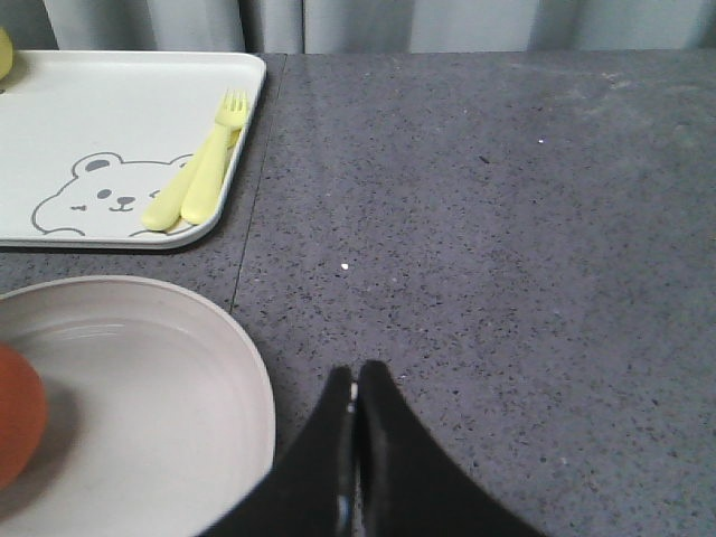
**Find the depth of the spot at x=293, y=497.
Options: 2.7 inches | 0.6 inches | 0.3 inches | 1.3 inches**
2.7 inches

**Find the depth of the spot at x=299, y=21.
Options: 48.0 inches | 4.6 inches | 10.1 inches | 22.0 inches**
22.0 inches

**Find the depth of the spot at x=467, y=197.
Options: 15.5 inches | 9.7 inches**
15.5 inches

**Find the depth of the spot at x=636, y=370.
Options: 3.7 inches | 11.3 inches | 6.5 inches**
11.3 inches

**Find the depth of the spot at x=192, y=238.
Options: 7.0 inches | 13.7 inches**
13.7 inches

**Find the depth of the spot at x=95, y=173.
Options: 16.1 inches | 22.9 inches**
16.1 inches

